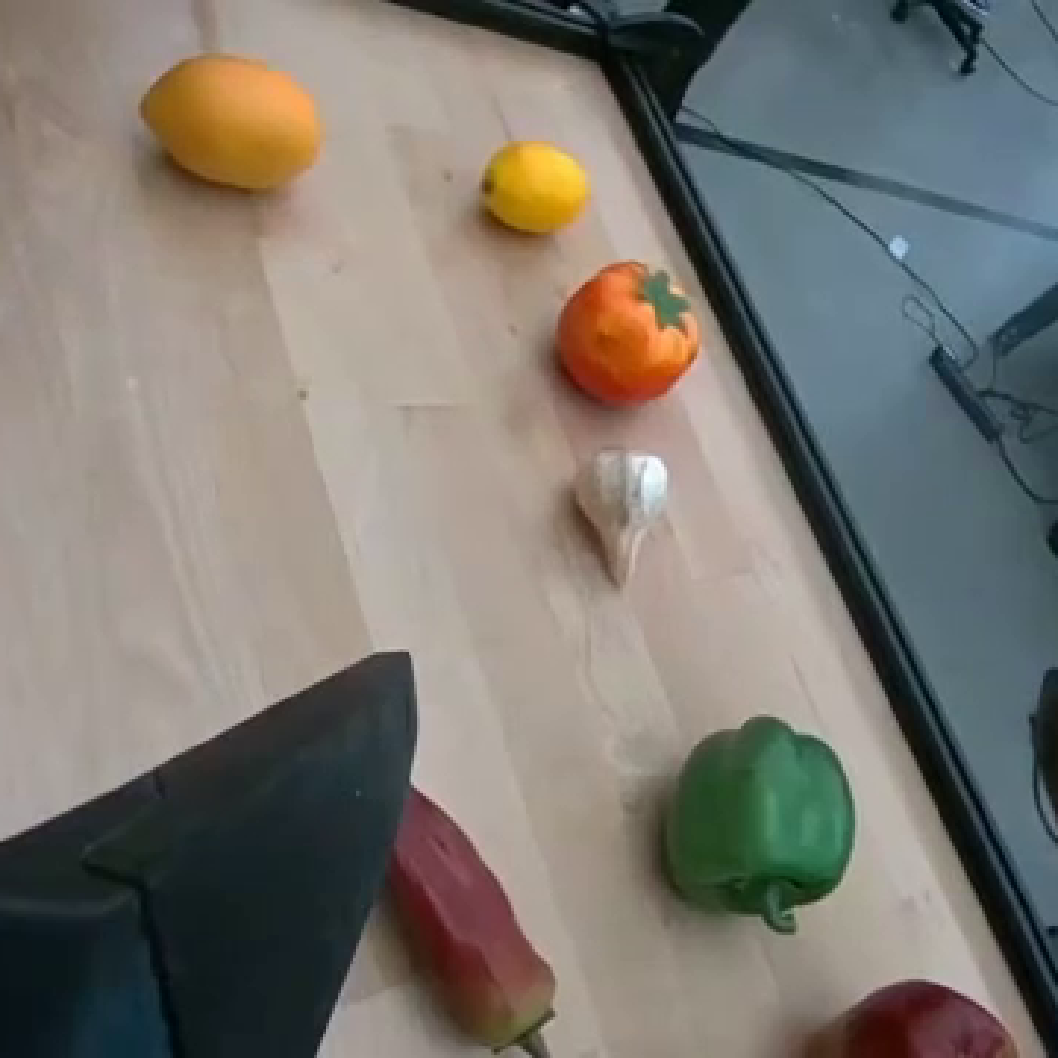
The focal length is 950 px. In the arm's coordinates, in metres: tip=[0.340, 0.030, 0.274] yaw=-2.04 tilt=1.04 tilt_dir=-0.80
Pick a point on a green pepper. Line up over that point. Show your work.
Green pepper: pixel (756, 827)
Spot straight below the gripper: (269, 1003)
Offset right in the image ≈ 0.169 m
Offset up in the image ≈ 0.072 m
Image right, in the arm's axes = (cos(yaw), sin(yaw)) = (cos(-2.04), sin(-2.04)) = (-0.452, -0.892)
Image up, in the arm's axes = (-sin(yaw), cos(yaw)) = (0.892, -0.452)
Move = offset right · image right + offset up · image up = 0.169 · (-0.452, -0.892) + 0.072 · (0.892, -0.452) = (-0.012, -0.183) m
Target = tip + move = (0.340, 0.030) + (-0.012, -0.183) = (0.328, -0.153) m
Length of the move = √((-0.012)² + (-0.183)²) = 0.183 m
Already lined up (within 0.02 m)? 0.183 ≥ 0.02, so no
